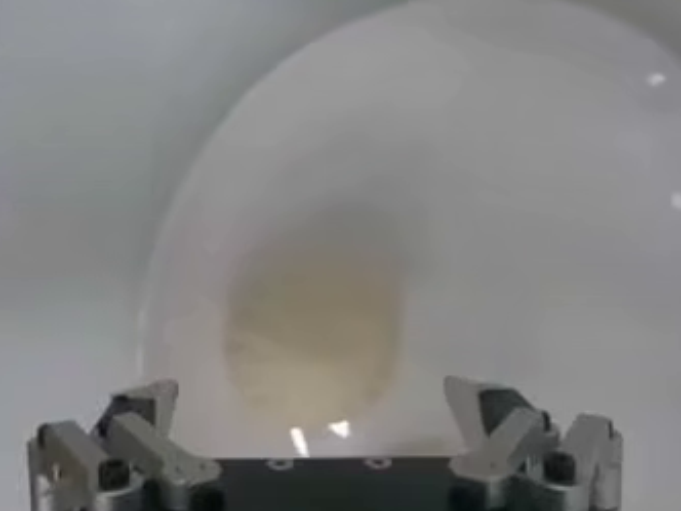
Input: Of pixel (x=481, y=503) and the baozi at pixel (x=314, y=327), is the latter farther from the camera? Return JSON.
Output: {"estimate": true}
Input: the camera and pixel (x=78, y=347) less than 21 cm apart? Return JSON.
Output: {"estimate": false}
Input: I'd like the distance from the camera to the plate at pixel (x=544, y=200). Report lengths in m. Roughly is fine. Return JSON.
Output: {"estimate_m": 0.33}
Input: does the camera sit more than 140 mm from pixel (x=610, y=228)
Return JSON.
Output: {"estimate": true}
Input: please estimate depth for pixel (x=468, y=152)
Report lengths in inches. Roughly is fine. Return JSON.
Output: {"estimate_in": 12}
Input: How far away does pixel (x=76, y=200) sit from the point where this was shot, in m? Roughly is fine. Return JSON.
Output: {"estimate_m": 0.29}
